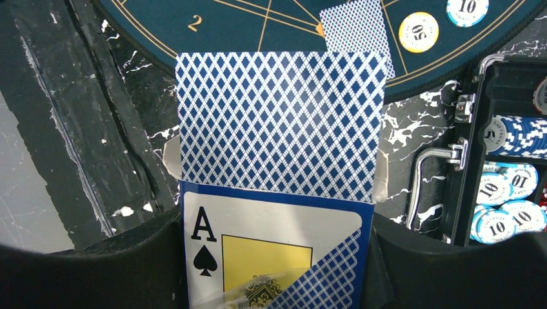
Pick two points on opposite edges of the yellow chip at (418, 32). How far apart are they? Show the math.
True span ≈ 4.1 cm
Endpoints: (398, 32), (438, 32)
Span in pixels = 438 - 398 = 40 px
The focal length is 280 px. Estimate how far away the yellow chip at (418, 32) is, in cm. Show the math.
Depth = focal length × true span / span in pixels = 280 × 4.1 / 40 = 28.7 cm
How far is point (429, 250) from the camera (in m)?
0.064
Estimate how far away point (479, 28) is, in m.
0.283
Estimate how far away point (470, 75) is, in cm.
27.6
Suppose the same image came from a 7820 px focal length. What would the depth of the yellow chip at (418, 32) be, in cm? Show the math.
Depth = focal length × true span / span in pixels = 7820 × 4.1 / 40 = 801.5 cm
